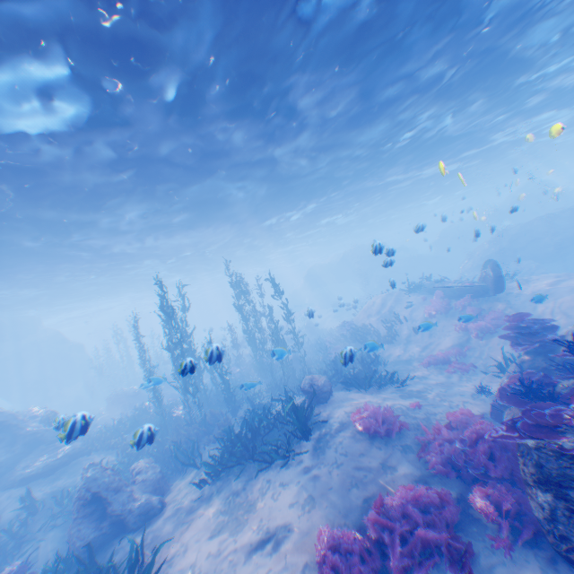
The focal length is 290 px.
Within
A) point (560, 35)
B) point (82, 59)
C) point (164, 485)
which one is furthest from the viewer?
point (560, 35)

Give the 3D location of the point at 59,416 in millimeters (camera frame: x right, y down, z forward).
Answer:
(-7099, 4046, 8961)

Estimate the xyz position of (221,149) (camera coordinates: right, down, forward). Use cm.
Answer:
(-289, -612, 1275)

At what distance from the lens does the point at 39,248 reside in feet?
56.9

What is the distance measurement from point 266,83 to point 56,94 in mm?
6108

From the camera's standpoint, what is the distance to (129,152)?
1109cm

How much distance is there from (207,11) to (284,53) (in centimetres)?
265

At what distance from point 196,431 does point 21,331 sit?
3270 cm

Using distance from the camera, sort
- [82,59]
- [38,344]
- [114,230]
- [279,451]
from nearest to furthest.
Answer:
[82,59] < [279,451] < [114,230] < [38,344]

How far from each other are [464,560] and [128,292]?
45.6 metres

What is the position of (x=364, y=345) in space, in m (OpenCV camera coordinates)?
(3.01, 2.28, 11.13)

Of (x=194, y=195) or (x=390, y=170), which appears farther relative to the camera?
(x=390, y=170)

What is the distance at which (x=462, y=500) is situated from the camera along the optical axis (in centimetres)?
635

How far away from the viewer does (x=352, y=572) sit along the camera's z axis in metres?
5.16

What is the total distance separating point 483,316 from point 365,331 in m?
7.71

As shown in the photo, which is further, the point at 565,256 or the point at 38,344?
the point at 38,344

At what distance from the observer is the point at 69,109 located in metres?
8.38

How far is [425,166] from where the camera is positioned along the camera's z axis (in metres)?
24.5

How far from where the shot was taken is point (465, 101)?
15219 mm

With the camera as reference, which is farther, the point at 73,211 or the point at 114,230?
the point at 114,230

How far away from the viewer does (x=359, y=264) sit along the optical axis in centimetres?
4244

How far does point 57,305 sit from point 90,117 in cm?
3568

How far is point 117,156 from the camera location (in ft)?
36.4
